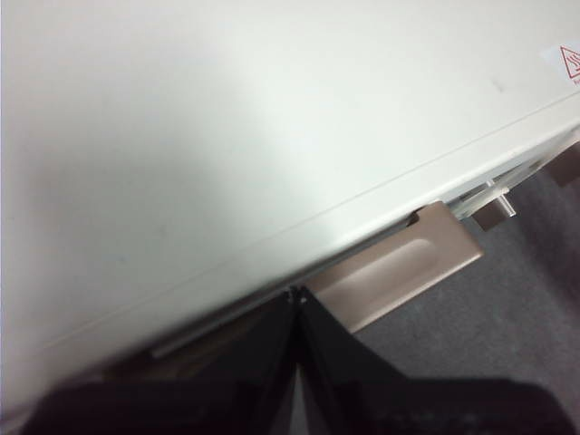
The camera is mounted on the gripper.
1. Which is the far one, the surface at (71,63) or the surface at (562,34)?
The surface at (562,34)
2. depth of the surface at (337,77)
About 17.2 centimetres
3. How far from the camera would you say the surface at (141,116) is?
About 15.1 centimetres
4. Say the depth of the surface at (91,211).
About 13.6 centimetres
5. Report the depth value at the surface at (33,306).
About 12.2 centimetres
